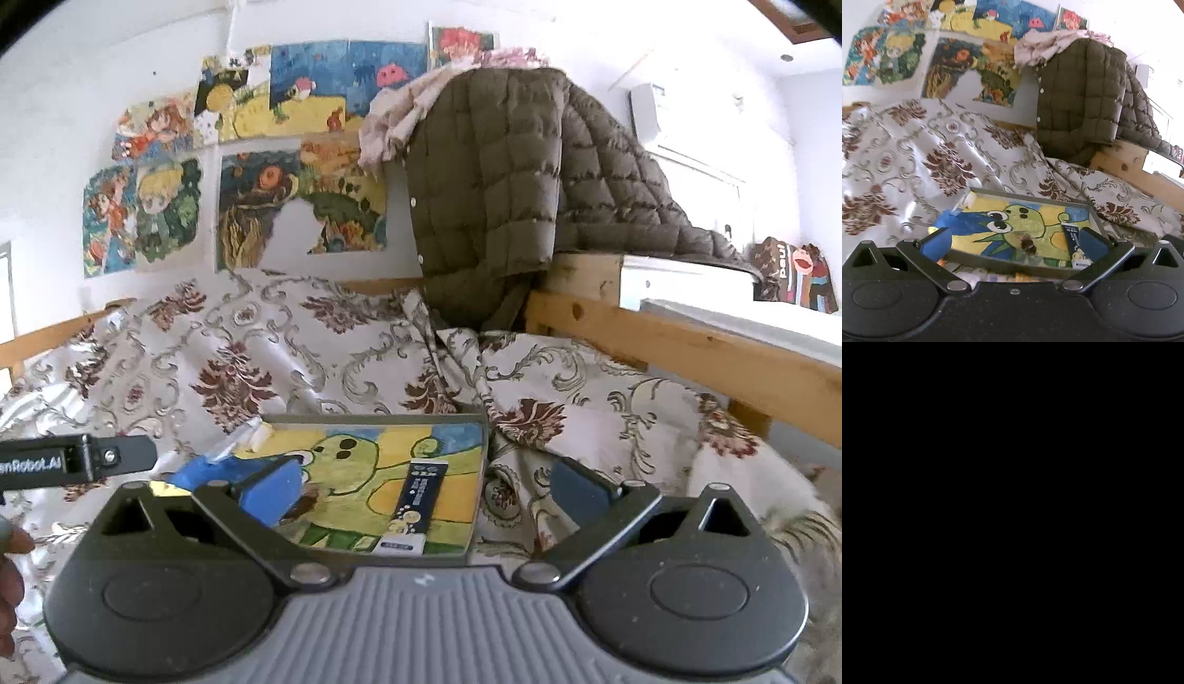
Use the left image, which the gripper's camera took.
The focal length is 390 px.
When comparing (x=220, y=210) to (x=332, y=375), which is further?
(x=220, y=210)

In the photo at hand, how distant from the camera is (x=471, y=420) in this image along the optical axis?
502 mm

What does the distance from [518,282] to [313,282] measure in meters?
0.477

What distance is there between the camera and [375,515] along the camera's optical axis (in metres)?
0.376

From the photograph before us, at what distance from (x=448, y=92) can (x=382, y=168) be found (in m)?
0.328

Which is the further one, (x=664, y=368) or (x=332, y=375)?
(x=332, y=375)

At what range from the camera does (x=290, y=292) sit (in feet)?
2.626

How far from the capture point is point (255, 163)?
1.006 m

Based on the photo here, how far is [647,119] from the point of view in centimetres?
109.5

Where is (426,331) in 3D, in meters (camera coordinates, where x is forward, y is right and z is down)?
(0.802, 0.002, -0.070)

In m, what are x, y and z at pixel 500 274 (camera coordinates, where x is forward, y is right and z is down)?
(0.652, 0.130, -0.156)

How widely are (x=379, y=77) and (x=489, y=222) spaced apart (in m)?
0.776

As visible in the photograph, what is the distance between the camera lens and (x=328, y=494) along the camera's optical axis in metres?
0.418

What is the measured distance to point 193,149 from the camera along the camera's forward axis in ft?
3.087

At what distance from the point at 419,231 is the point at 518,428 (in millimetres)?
624

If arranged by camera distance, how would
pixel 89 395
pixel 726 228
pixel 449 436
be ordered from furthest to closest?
1. pixel 726 228
2. pixel 89 395
3. pixel 449 436

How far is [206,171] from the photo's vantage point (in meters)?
0.975

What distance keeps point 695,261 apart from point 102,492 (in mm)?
949

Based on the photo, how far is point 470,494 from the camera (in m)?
0.391

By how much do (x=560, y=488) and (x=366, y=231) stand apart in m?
1.135

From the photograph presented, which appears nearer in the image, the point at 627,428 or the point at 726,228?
the point at 627,428

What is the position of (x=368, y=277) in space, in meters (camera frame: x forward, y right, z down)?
(1.166, -0.176, -0.272)

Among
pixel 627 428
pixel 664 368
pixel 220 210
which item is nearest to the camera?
pixel 627 428
